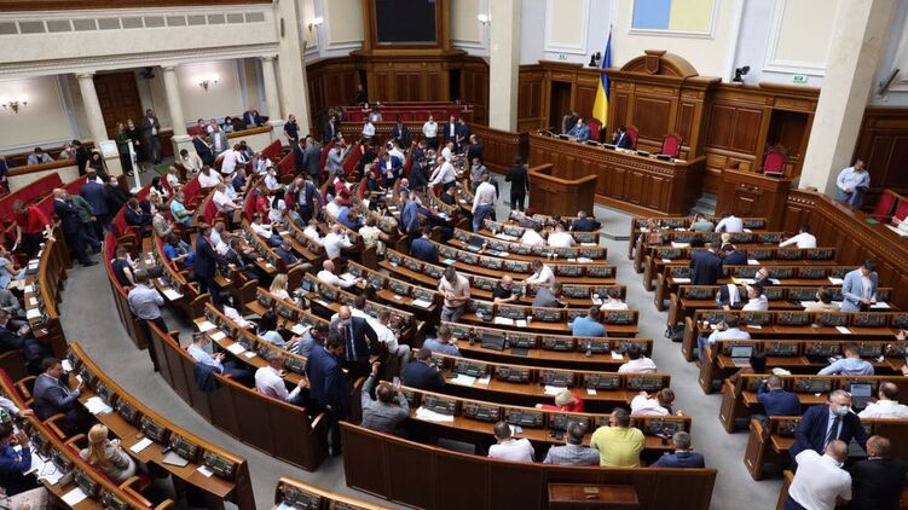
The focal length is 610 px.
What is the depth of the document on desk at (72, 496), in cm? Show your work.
Edge pixels: (64, 502), (83, 491)
True size ≈ 18.9 cm
Apparent size = √((83 − 64)² + (502 − 491)²) = 22 px
Depth = focal length × true size / apparent size = 610 × 18.9 / 22 = 524.0 cm
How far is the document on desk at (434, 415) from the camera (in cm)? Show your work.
Edge pixels: (415, 411), (453, 421)
True size ≈ 41.0 cm
Apparent size = √((453 − 415)² + (421 − 411)²) = 39 px
Depth = focal length × true size / apparent size = 610 × 41.0 / 39 = 641.3 cm
